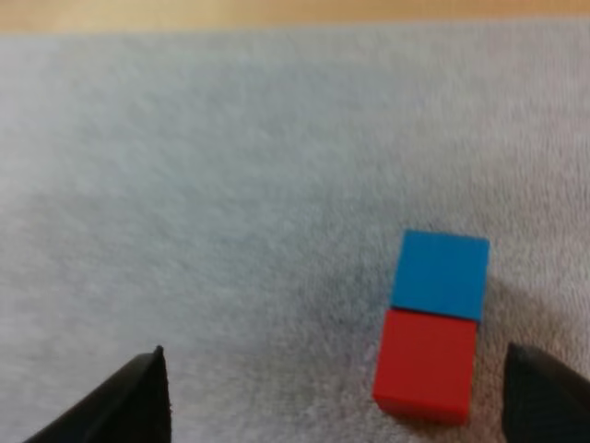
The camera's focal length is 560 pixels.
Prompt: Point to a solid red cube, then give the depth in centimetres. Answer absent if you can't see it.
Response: (x=426, y=363), 23.9 centimeters

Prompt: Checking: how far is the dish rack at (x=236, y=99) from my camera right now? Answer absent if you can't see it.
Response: absent

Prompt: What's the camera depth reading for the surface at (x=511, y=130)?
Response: 32.8 centimeters.

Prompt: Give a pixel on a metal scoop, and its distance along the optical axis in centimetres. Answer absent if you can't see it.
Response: absent

